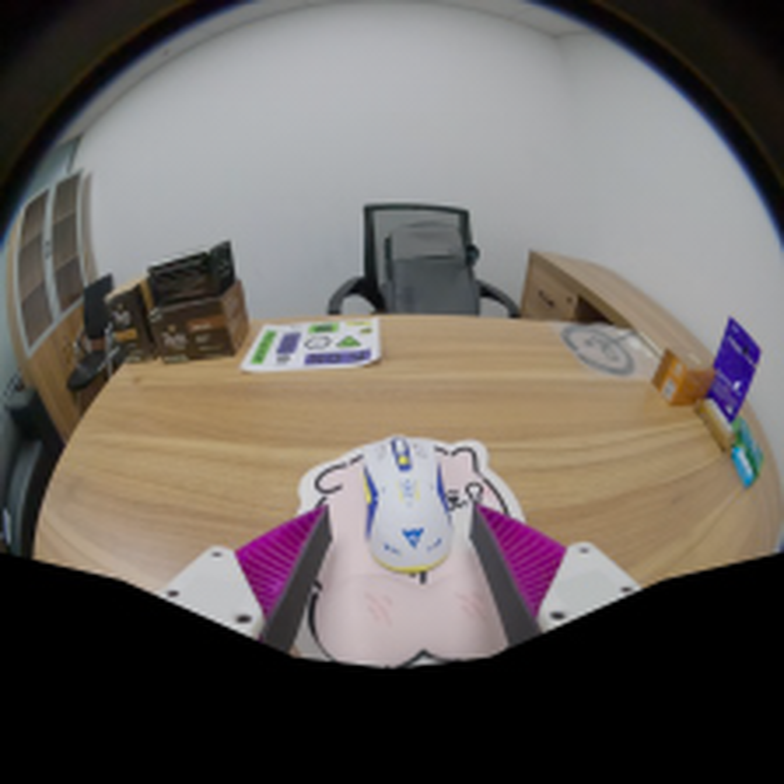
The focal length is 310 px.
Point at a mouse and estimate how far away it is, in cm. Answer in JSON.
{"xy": [411, 519], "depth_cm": 19.7}
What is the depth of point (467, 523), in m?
0.228
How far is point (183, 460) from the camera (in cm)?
27.0
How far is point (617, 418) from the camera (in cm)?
32.8
